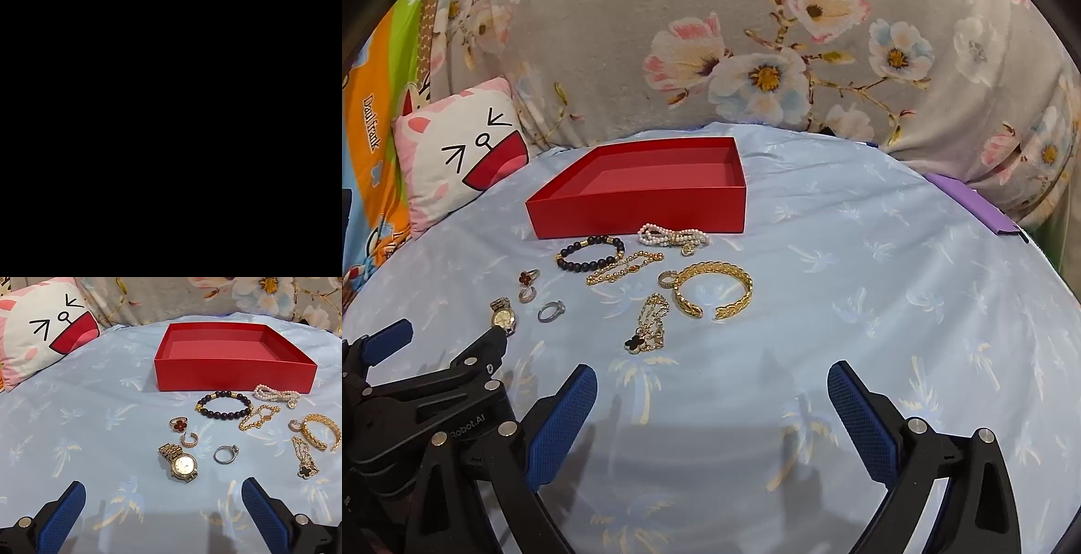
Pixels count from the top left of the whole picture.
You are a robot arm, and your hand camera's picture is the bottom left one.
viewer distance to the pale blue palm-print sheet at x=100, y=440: 20.5 cm
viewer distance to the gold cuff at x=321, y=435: 17.7 cm
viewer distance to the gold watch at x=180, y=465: 15.9 cm
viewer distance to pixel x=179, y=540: 11.7 cm
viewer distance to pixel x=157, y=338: 47.2 cm
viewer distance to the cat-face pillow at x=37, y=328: 39.3 cm
